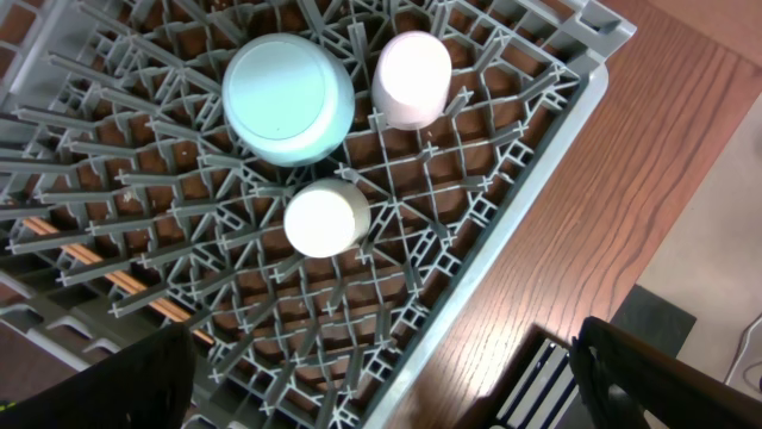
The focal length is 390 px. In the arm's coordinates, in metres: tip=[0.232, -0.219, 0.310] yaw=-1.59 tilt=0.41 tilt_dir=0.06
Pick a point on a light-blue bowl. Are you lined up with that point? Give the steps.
Light-blue bowl: at (287, 84)
Where the gripper would land: (389, 238)
Offset right in the image ≈ -0.084 m
Offset up in the image ≈ 0.134 m
Image right, in the arm's axes = (cos(yaw), sin(yaw)) = (cos(-1.59), sin(-1.59)) = (-0.019, -1.000)
Image up, in the arm's axes = (-sin(yaw), cos(yaw)) = (1.000, -0.019)
Move = offset right * image right + offset up * image up = -0.084 * (-0.019, -1.000) + 0.134 * (1.000, -0.019) = (0.136, 0.081) m
Target = tip + move = (0.232, -0.219) + (0.136, 0.081) = (0.368, -0.138) m
Length of the move = sqrt(0.136^2 + 0.081^2) = 0.158 m
Lined up (within 0.02 m)? 0.158 >= 0.02, so no
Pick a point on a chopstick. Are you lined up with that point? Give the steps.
Chopstick: at (131, 285)
Where the gripper would land: (389, 238)
Offset right in the image ≈ -0.277 m
Offset up in the image ≈ -0.053 m
Image right, in the arm's axes = (cos(yaw), sin(yaw)) = (cos(-1.59), sin(-1.59)) = (-0.019, -1.000)
Image up, in the arm's axes = (-sin(yaw), cos(yaw)) = (1.000, -0.019)
Move = offset right * image right + offset up * image up = -0.277 * (-0.019, -1.000) + (-0.053) * (1.000, -0.019) = (-0.048, 0.278) m
Target = tip + move = (0.232, -0.219) + (-0.048, 0.278) = (0.184, 0.059) m
Length of the move = sqrt((-0.048)^2 + 0.278^2) = 0.282 m
Lined up (within 0.02 m)? 0.282 >= 0.02, so no
